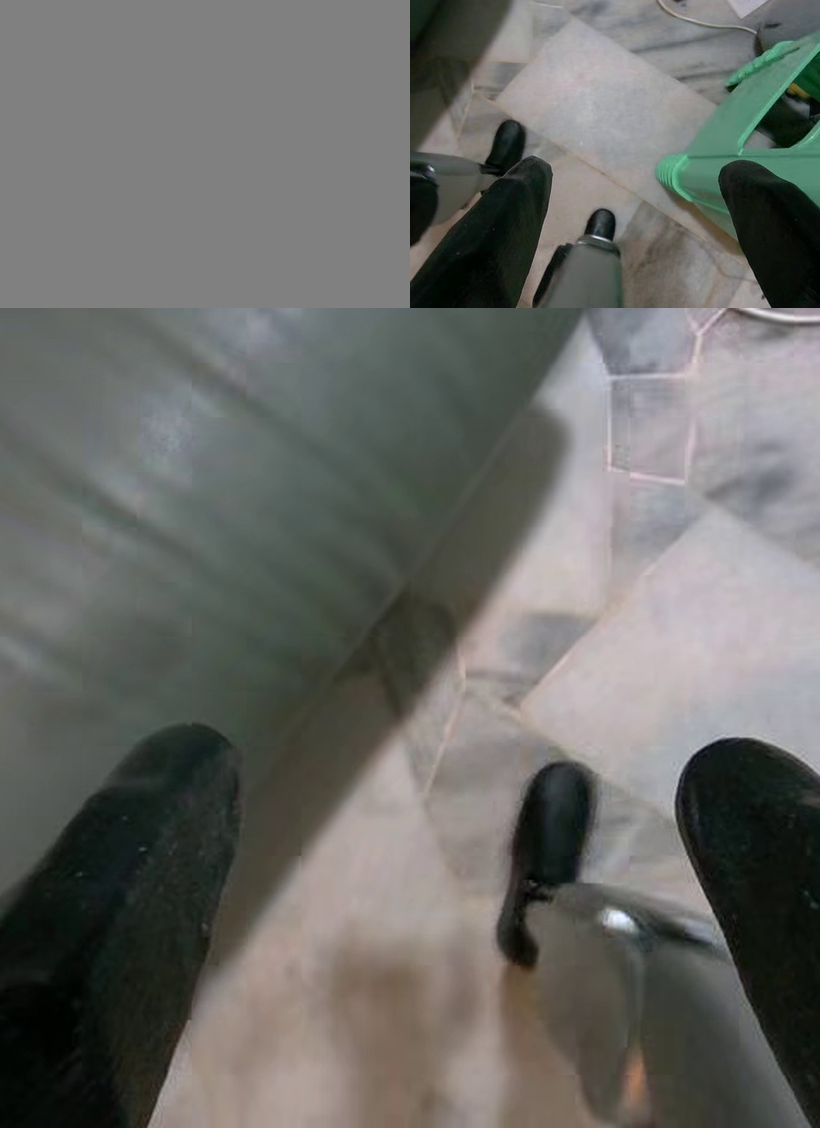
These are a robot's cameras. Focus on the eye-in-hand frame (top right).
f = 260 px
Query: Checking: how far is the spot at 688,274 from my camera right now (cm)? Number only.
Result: 63.3
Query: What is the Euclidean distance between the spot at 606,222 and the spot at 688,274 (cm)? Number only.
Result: 24.2
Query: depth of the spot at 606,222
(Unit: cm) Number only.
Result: 61.3
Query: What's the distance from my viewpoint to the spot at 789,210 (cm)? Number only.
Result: 6.4
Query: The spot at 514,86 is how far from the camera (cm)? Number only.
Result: 64.5
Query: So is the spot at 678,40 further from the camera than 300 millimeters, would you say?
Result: yep
